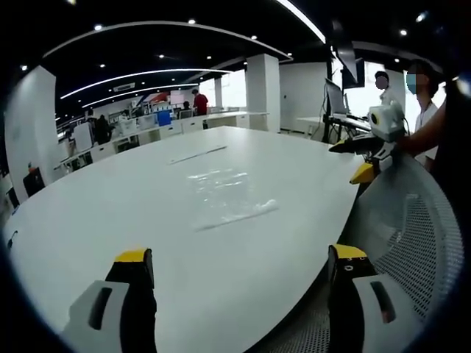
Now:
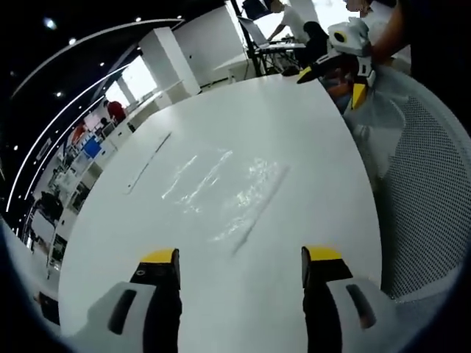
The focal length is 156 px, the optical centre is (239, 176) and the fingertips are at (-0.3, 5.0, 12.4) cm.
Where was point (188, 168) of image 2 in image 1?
[219, 173]
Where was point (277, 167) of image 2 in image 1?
[273, 203]
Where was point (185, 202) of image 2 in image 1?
[199, 191]
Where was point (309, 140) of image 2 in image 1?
[310, 200]
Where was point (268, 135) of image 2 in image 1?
[286, 183]
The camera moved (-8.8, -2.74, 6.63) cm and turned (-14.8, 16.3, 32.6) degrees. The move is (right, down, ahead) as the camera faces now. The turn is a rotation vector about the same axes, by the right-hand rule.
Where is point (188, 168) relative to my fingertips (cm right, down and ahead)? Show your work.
Match in image 1: (219, 173)
Lens distortion: too large to triangulate
Estimated depth ≈ 35.1 cm
Right of the camera ≈ -12.1 cm
Down from the camera ≈ -1.9 cm
From the fingertips = (right, down, depth) − fingertips = (-12.1, -1.9, 35.1) − (-0.3, 5.0, 12.4) = (-11.8, -6.9, 22.7) cm
Between the fingers? no
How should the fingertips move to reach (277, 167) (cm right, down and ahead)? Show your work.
Match in image 1: (273, 203)
Lens distortion: small
Corrected for the turn = (273, 203) rotated by (14.8, -16.3, -32.6) degrees = (228, 154)
Disparity in x = 228 − 277 = -49 px
Pixels from centre = 228 − 239 = -11 px
Depth = (focal length × move right − pixels from centre × move ahead) / disparity = (156 × (-8.8) − (-11) × 6.63) / (-49) = (-1372.8 − (-72.93)) / (-49) = -1299.87 / (-49) = 26.5 cm
Right of the camera ≈ 6.6 cm
Down from the camera ≈ -1.6 cm
From the fingertips = (right, down, depth) − fingertips = (6.6, -1.6, 26.5) − (-0.3, 5.0, 12.4) = (6.9, -6.6, 14.1) cm
Between the fingers? no
